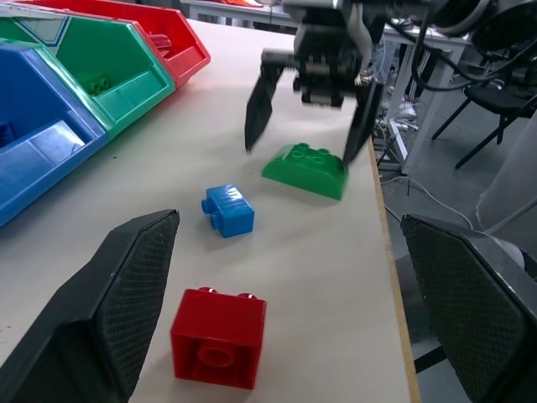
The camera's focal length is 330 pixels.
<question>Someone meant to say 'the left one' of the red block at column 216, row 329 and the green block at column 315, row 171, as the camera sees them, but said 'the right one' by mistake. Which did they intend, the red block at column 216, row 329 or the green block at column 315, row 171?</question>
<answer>The red block</answer>
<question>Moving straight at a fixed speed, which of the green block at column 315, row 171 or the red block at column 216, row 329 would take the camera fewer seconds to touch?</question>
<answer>The red block</answer>
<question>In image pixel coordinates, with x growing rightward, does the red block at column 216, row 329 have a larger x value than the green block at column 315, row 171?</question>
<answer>No</answer>
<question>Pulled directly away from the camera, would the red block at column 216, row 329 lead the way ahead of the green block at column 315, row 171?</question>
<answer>No</answer>
